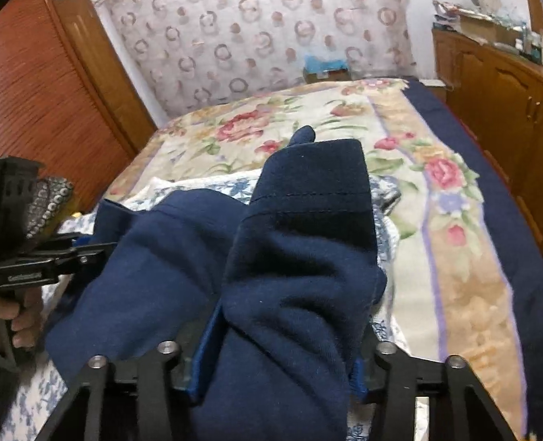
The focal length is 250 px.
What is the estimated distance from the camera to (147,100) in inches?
73.73

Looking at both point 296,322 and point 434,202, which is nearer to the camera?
point 296,322

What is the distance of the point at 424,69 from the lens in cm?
134.5

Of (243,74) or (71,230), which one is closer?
(71,230)

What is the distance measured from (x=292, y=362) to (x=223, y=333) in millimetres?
31

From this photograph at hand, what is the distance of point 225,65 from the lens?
64.08 inches

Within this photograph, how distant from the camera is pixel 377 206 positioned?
0.430 m

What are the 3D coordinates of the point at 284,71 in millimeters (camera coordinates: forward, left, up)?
(1620, -92, 1122)

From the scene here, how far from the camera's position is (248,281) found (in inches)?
3.86

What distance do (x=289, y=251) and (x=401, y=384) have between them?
61 millimetres

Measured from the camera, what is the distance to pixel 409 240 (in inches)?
16.10

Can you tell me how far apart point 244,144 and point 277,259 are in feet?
2.721

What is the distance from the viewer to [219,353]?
0.083 metres

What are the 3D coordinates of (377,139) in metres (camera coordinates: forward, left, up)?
(0.661, -0.309, 0.244)

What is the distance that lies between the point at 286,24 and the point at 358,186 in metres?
1.866

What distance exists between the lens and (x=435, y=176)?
1.612 feet

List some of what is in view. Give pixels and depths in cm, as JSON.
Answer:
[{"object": "bed", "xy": [463, 292], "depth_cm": 31.0}]

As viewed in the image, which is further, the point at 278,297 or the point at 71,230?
the point at 71,230
